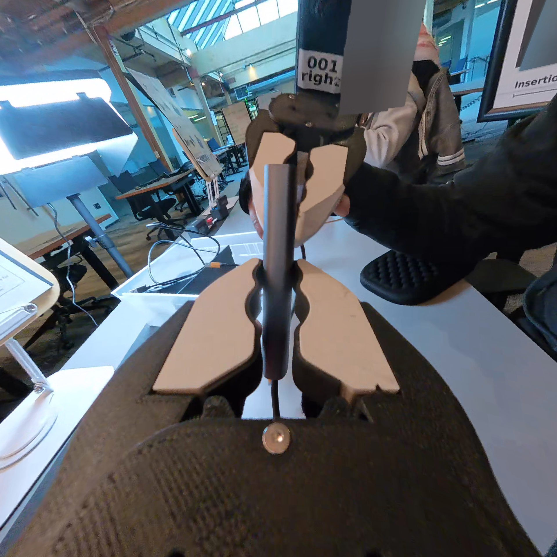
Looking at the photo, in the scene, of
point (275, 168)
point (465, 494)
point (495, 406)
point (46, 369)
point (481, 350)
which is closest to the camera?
point (465, 494)

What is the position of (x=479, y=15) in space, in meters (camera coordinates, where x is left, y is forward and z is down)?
(-3.529, 4.105, -4.625)

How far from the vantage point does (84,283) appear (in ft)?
9.491

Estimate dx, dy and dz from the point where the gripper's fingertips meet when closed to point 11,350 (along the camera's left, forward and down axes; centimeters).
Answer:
(40.2, 20.8, 11.8)

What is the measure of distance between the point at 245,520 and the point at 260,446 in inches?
0.44

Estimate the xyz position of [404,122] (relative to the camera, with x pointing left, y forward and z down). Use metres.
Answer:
(-0.406, 0.755, -0.503)

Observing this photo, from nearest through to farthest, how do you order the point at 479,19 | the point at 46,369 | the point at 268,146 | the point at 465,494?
1. the point at 465,494
2. the point at 268,146
3. the point at 46,369
4. the point at 479,19

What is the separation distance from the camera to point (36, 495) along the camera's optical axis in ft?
0.911

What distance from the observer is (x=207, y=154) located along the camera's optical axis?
1150mm

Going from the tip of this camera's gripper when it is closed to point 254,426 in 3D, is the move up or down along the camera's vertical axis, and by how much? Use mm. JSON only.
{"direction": "down", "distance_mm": 42}

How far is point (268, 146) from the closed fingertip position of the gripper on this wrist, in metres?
0.092

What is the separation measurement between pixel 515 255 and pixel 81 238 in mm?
2335

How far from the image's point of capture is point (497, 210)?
291 millimetres

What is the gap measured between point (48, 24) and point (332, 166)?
636.4 centimetres

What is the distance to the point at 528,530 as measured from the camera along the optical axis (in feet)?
0.546

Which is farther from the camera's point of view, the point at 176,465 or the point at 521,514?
the point at 521,514

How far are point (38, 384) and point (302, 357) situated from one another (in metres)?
0.548

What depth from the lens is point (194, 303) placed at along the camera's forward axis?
0.093 meters

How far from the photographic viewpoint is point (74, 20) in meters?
3.703

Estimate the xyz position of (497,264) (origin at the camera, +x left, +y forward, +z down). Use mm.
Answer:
(-412, 440, -27)

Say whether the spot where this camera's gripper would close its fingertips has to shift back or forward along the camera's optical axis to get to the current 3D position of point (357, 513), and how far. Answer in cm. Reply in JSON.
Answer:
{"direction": "back", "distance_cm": 10.4}

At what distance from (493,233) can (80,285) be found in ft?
12.428

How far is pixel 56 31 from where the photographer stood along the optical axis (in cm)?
376.6

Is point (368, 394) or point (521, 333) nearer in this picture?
point (368, 394)

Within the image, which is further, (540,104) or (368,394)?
(540,104)

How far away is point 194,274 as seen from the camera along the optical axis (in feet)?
1.623

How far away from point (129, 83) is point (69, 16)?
0.981m
